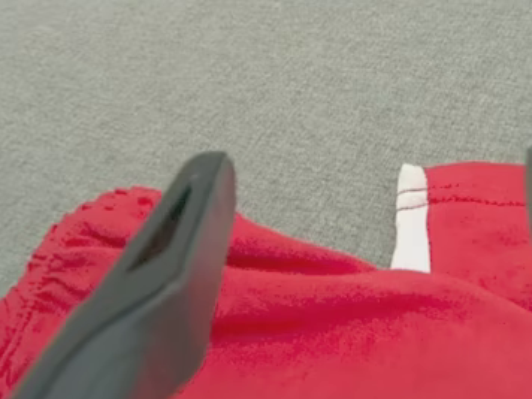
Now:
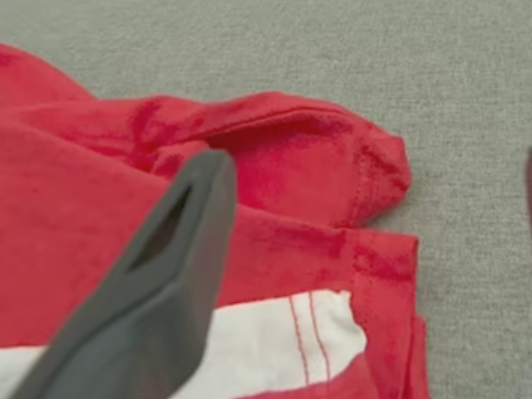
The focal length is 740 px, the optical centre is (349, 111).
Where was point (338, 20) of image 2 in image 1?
out of view
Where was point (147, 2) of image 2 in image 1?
out of view
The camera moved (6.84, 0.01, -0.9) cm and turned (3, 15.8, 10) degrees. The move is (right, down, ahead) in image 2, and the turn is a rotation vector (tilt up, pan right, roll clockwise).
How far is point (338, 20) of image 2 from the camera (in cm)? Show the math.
Match in image 1: out of view, so can't triangulate
Depth ≈ 35.5 cm
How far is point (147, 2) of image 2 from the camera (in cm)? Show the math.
Match in image 1: out of view, so can't triangulate
Depth ≈ 40.2 cm
